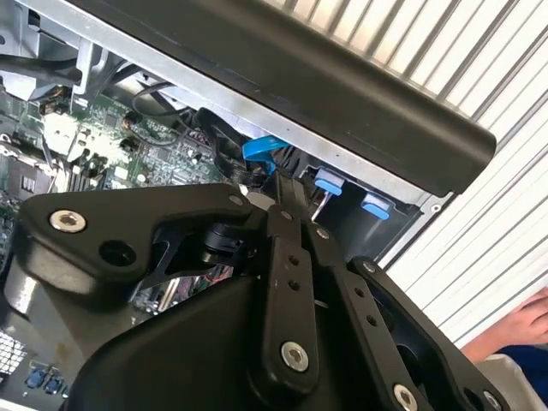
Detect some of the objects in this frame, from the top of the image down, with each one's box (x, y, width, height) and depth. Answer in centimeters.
black cable: [0, 55, 80, 32]; 20.3 cm
black cable: [87, 60, 49, 45]; 19.8 cm
black cable: [110, 64, 31, 21]; 21.3 cm
black cable: [132, 82, 57, 36]; 23.3 cm
black cable: [140, 82, 56, 54]; 32.2 cm
green circuit board: [0, 94, 223, 94]; 34.3 cm
black cable: [122, 112, 59, 35]; 32.3 cm
blue plastic latch: [242, 135, 47, 38]; 18.3 cm
blue plastic latch: [315, 168, 30, 28]; 18.8 cm
blue plastic latch: [361, 193, 29, 27]; 19.1 cm

